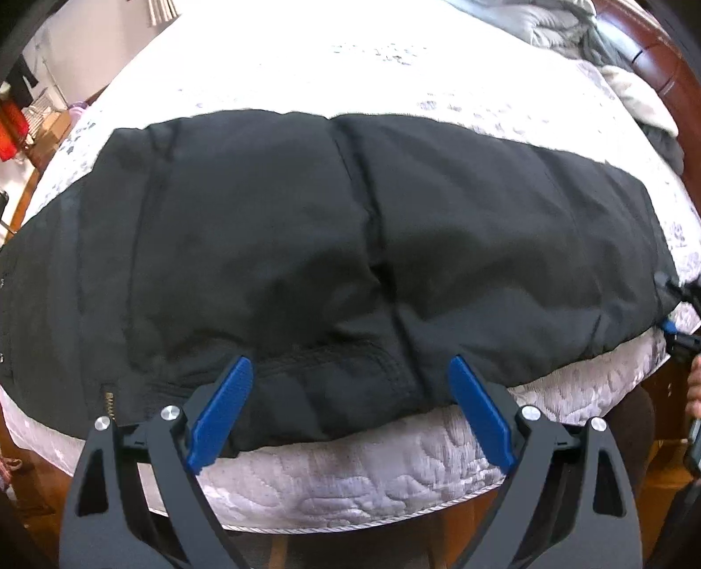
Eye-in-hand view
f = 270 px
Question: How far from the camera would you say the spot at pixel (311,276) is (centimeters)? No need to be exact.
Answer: Approx. 13 centimeters

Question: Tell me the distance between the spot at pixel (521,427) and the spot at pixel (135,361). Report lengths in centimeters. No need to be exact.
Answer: Approx. 19 centimeters

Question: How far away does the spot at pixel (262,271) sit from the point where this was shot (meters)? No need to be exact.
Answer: Approx. 0.13 meters

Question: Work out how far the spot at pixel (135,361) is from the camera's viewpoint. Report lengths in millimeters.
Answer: Approx. 118 millimeters

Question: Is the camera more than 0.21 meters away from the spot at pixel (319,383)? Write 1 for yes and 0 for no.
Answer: 0

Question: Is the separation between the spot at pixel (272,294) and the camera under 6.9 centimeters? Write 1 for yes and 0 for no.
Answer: 0

